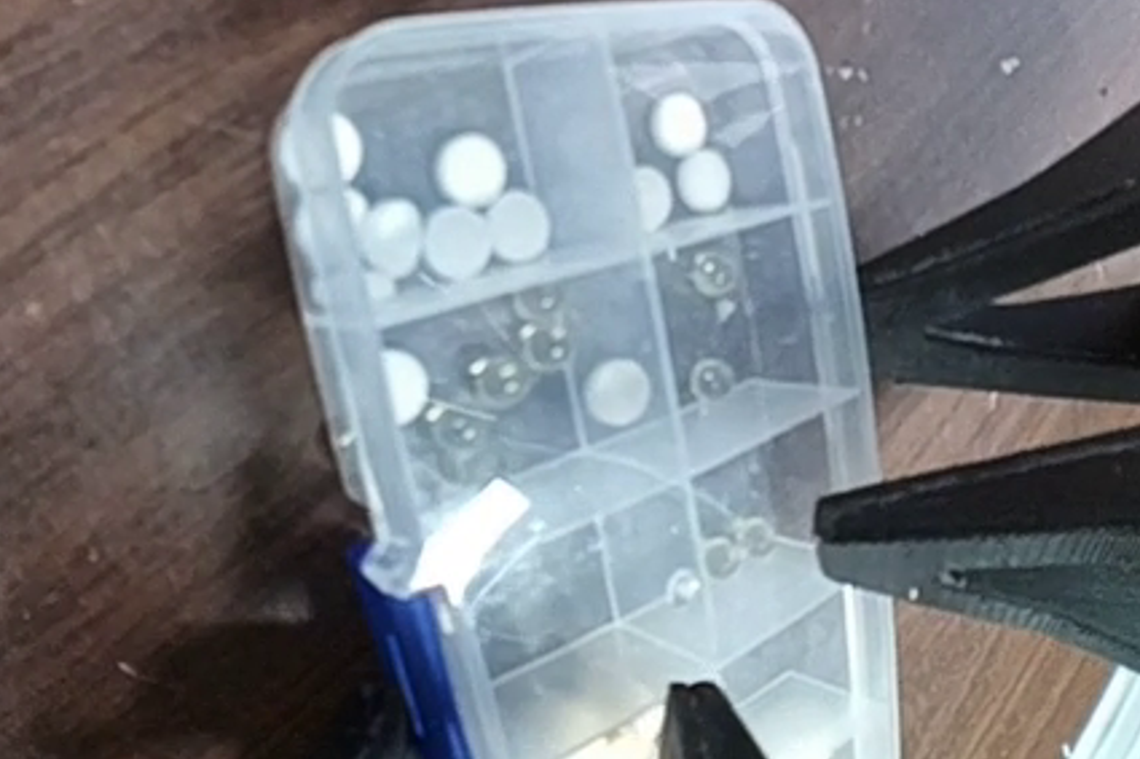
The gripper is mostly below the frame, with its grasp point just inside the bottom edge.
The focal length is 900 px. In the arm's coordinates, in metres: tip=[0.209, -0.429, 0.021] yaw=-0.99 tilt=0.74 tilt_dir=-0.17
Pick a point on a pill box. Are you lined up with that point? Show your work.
Pill box: at (594, 427)
Where the gripper would land, going straight down: (496, 702)
Offset right in the image ≈ 0.012 m
Offset up in the image ≈ 0.034 m
Image right, in the arm's axes = (cos(yaw), sin(yaw)) = (cos(-0.99), sin(-0.99)) = (0.549, -0.836)
Image up, in the arm's axes = (-sin(yaw), cos(yaw)) = (0.836, 0.549)
Move = offset right × image right + offset up × image up = 0.012 × (0.549, -0.836) + 0.034 × (0.836, 0.549) = (0.035, 0.009) m
Target = tip + move = (0.209, -0.429) + (0.035, 0.009) = (0.244, -0.420) m
Distance to move = √(0.035² + 0.009²) = 0.036 m
Lined up (within 0.02 m)? 0.036 ≥ 0.02, so no
